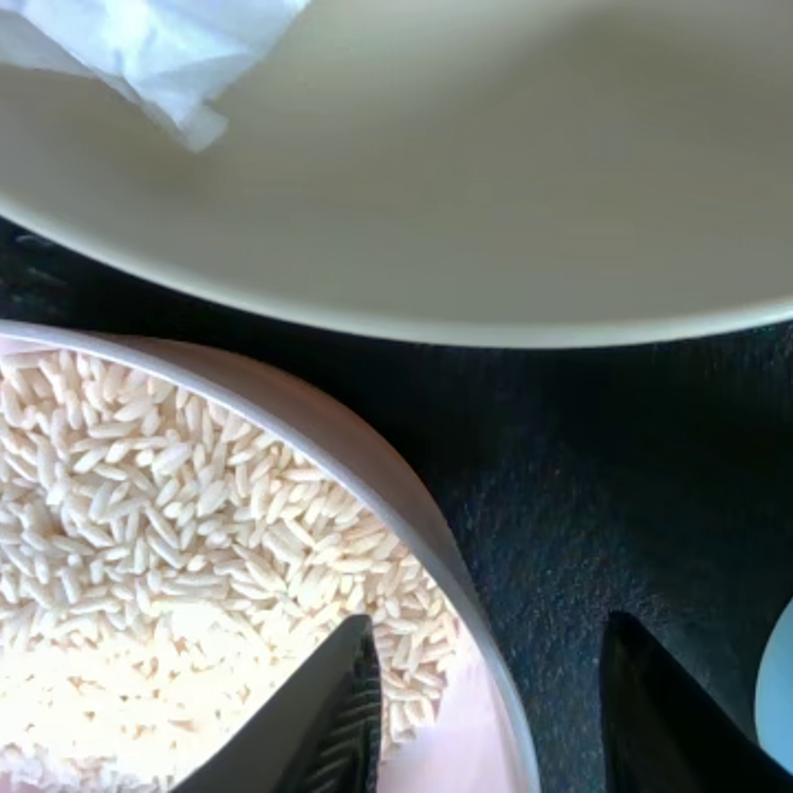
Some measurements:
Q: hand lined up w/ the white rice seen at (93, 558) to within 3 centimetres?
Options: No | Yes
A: No
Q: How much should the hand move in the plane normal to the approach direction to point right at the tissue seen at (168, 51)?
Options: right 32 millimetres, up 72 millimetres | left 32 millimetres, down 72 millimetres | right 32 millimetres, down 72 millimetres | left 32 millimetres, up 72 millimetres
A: left 32 millimetres, up 72 millimetres
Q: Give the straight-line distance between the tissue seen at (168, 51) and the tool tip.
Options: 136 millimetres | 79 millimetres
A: 79 millimetres
